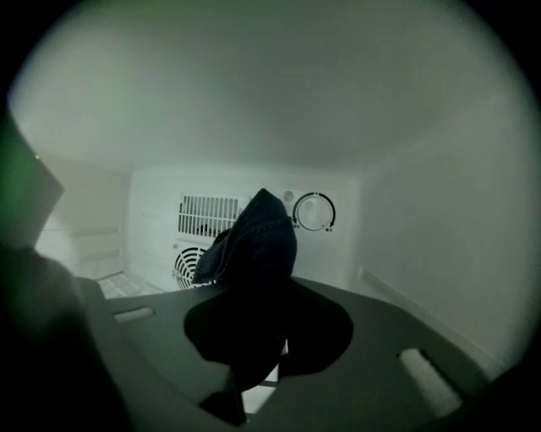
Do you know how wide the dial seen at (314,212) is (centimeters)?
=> 4.4 cm
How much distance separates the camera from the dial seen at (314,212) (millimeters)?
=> 126 mm
